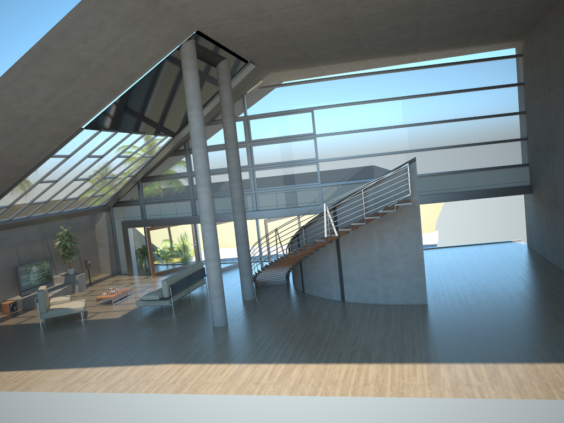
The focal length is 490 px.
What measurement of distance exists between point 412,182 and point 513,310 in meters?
3.67

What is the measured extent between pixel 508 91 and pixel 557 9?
169 inches

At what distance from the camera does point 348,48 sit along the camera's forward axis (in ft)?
48.6

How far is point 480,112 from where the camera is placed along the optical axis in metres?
16.9

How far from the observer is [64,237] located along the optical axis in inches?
706

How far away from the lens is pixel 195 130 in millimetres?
11646

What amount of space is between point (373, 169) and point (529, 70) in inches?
231

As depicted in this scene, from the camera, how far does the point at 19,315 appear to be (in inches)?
602

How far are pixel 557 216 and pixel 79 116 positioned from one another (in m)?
13.3

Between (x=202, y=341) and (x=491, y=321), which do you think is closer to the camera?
(x=491, y=321)

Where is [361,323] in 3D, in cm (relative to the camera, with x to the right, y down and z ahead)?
(181, 256, 1119)

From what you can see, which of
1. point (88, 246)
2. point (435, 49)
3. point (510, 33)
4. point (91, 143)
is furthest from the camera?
point (88, 246)

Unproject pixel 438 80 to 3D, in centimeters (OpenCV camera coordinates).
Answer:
(541, -452, 1687)

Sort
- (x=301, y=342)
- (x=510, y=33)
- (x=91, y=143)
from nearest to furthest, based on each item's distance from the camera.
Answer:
1. (x=301, y=342)
2. (x=91, y=143)
3. (x=510, y=33)

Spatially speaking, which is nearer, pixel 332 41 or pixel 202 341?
pixel 202 341

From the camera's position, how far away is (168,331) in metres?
12.1

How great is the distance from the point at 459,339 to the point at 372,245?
3437 mm

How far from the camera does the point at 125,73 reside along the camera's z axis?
11200 mm

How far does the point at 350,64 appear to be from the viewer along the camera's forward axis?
1720cm

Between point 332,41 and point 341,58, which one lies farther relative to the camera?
point 341,58

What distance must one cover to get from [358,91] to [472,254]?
7.02 metres

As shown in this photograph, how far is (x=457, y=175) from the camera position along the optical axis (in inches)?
672

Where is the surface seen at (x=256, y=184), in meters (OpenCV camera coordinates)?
(-0.95, -1.01, 18.03)
